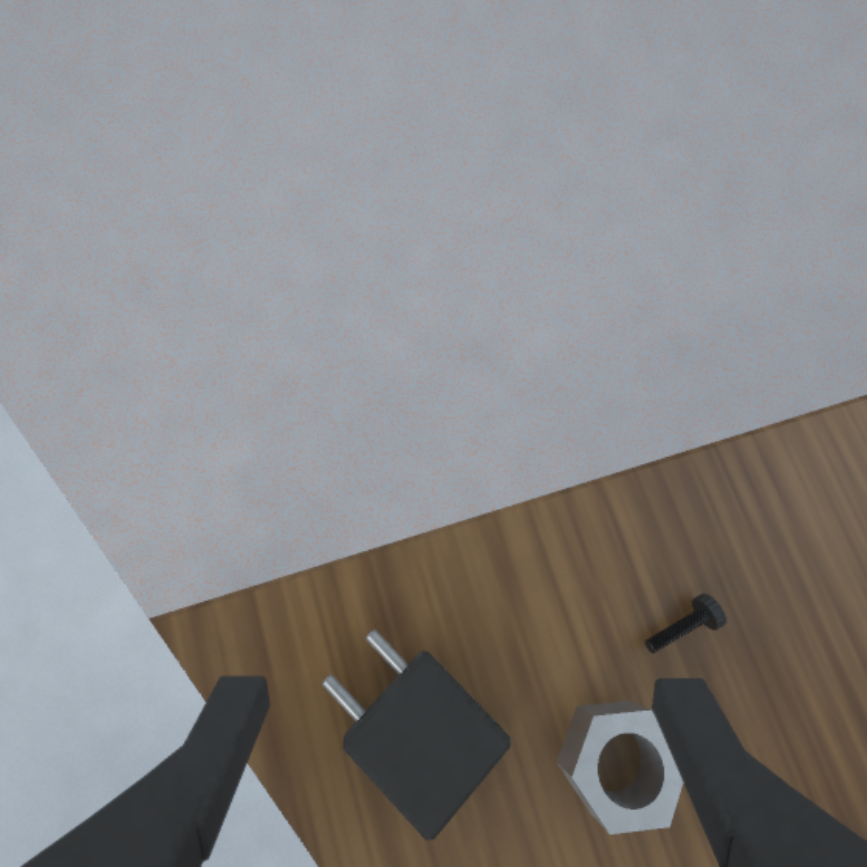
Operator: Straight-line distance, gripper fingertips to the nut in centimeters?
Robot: 11.3 centimeters
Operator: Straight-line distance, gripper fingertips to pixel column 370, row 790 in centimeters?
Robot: 9.9 centimeters
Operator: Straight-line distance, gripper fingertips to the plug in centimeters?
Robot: 7.8 centimeters
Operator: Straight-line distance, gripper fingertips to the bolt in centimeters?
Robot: 12.1 centimeters
